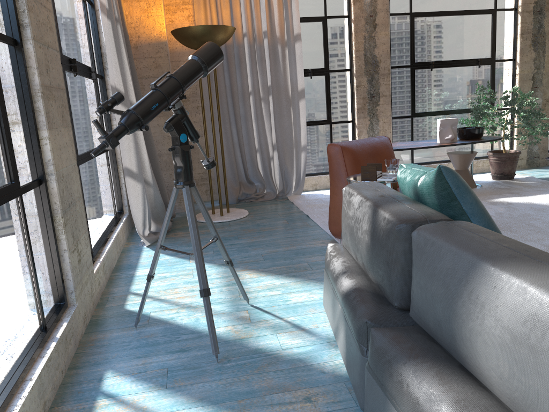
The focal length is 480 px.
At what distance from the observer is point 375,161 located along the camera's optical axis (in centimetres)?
383

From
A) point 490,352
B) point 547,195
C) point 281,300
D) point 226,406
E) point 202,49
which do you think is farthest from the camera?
point 547,195

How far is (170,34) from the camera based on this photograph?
5359mm

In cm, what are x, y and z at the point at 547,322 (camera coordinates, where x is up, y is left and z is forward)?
(-23, -54, 93)

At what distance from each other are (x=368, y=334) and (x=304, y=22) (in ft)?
15.8

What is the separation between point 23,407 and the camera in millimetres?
1597

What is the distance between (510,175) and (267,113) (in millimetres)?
2963

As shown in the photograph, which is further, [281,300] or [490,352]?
[281,300]

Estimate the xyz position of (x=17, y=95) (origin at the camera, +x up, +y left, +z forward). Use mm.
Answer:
(479, 1119, 2069)

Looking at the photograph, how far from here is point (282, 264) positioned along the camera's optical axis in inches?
130

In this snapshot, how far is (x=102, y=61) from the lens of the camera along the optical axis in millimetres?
4242

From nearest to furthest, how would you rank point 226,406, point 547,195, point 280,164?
point 226,406 < point 547,195 < point 280,164

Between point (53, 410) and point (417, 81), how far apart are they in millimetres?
5528

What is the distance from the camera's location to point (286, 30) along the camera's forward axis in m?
5.35

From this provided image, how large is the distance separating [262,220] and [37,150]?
8.58 ft

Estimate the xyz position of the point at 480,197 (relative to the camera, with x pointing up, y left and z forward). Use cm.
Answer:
(9, -208, 482)

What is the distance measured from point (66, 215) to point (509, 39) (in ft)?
19.7

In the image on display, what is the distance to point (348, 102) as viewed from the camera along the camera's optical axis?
5.95 m

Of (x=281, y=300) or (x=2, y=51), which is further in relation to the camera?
(x=281, y=300)

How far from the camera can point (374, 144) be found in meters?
3.88

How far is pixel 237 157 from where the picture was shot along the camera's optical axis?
560cm

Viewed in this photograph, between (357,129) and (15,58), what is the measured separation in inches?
175

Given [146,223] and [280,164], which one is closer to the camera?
[146,223]
